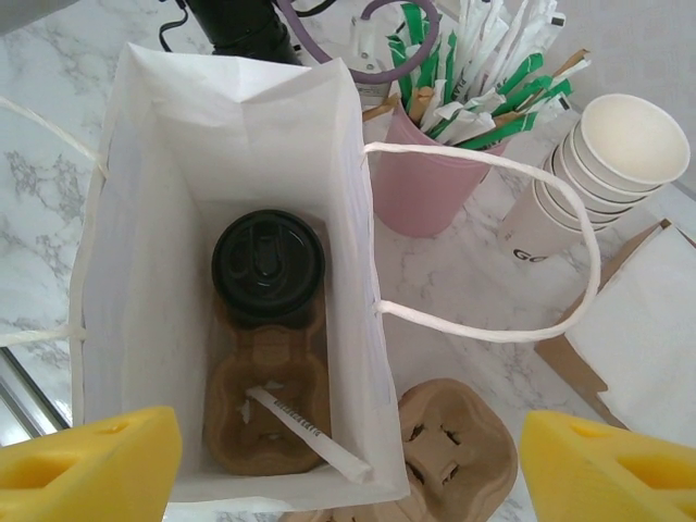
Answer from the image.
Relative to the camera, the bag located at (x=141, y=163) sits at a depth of 239 mm.
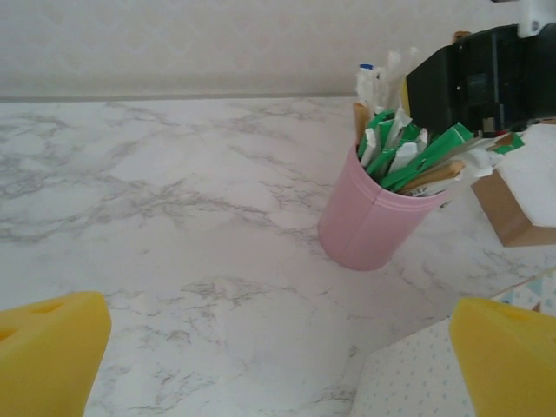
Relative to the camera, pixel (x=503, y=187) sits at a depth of 470 mm.
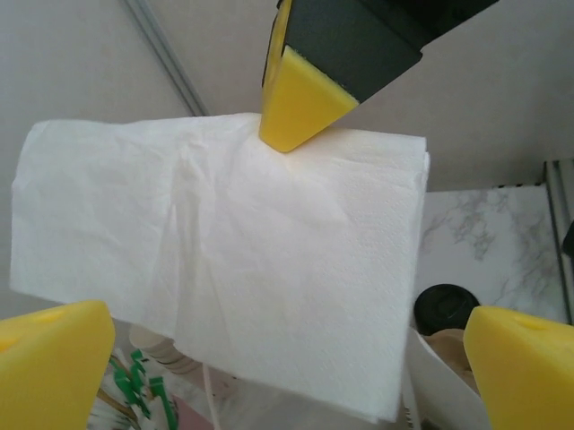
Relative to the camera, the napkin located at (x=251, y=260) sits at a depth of 147 mm.
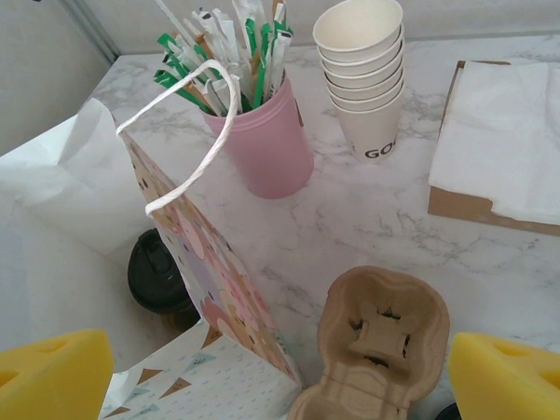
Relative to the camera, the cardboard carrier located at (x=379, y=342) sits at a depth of 348 mm.
